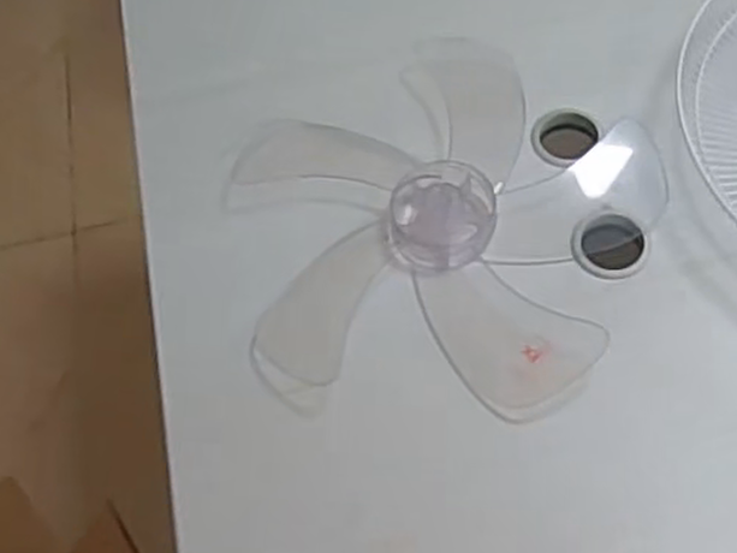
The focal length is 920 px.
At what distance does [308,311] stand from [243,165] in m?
0.162

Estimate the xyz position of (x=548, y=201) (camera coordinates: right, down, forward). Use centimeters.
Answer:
(16.0, -6.7, 80.3)

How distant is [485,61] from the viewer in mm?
854

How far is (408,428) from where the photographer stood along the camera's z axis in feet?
2.384

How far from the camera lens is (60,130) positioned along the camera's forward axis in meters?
1.909

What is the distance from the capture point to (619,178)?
2.620 ft

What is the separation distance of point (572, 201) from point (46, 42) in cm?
148.9

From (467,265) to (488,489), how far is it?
0.652ft

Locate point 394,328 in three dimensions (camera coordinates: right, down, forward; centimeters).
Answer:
(2.3, 4.4, 76.6)

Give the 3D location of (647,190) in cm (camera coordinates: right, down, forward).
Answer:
(24.6, -7.6, 78.9)

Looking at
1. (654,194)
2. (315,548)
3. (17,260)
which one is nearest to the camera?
(315,548)

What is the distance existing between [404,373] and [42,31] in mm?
1512

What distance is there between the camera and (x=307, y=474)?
718mm

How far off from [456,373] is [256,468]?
17.2cm

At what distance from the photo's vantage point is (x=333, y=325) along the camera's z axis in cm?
77.7

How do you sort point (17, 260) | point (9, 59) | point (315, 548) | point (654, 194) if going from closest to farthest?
point (315, 548) < point (654, 194) < point (17, 260) < point (9, 59)

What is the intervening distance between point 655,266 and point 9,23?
1637mm

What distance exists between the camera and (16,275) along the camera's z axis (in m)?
1.765

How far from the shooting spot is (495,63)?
85.6 cm

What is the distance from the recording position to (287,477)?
2.353 feet

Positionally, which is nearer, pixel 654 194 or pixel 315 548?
pixel 315 548

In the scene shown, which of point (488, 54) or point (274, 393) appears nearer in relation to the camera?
point (274, 393)

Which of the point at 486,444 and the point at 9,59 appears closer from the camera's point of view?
the point at 486,444
